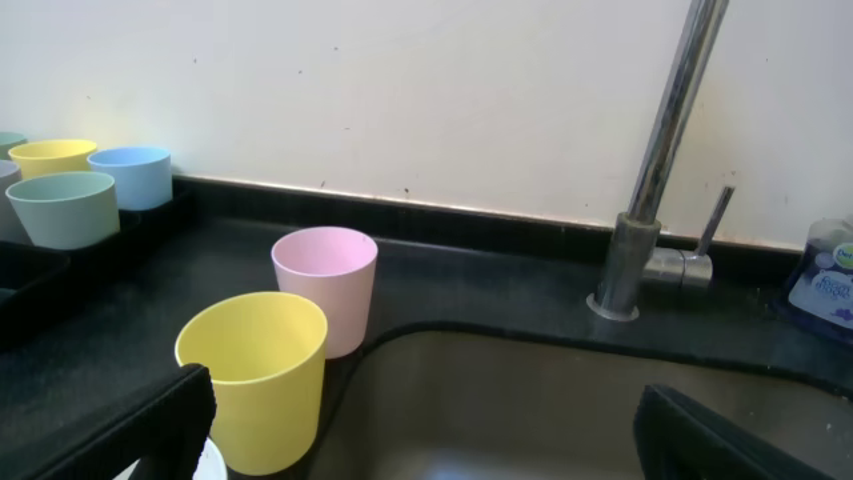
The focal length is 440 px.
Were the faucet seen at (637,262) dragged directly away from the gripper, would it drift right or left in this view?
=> Right.
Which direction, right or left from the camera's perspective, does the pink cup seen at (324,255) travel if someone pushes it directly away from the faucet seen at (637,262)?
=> Left.
